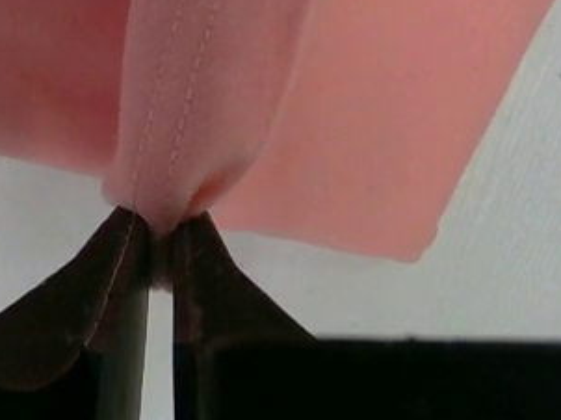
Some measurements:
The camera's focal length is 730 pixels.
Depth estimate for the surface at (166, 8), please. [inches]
5.7in
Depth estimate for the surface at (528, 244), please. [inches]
11.8in
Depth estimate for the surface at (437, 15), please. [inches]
9.3in
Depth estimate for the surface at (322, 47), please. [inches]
8.9in
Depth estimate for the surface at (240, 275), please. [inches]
4.1in
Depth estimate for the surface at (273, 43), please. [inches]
5.8in
